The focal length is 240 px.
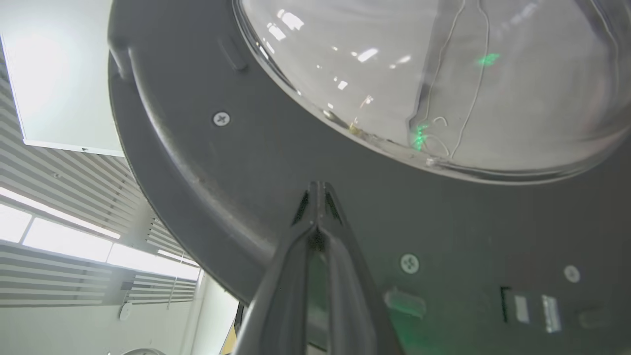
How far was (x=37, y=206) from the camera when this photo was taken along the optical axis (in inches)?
45.36
